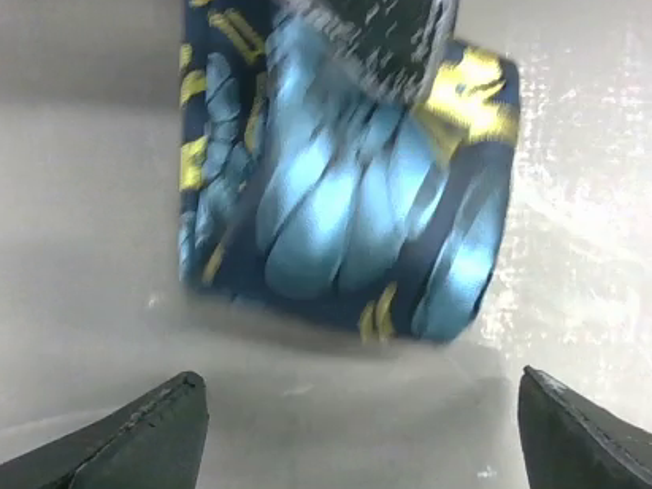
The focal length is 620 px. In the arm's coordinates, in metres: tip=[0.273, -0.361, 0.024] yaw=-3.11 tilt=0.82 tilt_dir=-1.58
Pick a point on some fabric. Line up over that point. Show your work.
Fabric: pixel (341, 210)
Where the gripper would land: (358, 381)
Offset right in the picture ≈ -0.005 m
Offset up in the picture ≈ 0.039 m
Picture right, in the arm's axes = (cos(yaw), sin(yaw)) = (cos(-3.11), sin(-3.11)) = (-1.000, -0.032)
Picture up, in the arm's axes = (-sin(yaw), cos(yaw)) = (0.032, -1.000)
Move = offset right * picture right + offset up * picture up = -0.005 * (-1.000, -0.032) + 0.039 * (0.032, -1.000) = (0.006, -0.039) m
Goal = tip + move = (0.273, -0.361) + (0.006, -0.039) = (0.279, -0.400) m
Length of the move = sqrt(0.006^2 + (-0.039)^2) = 0.039 m
Lined up before moving (within 0.02 m)? 0.039 >= 0.02, so no
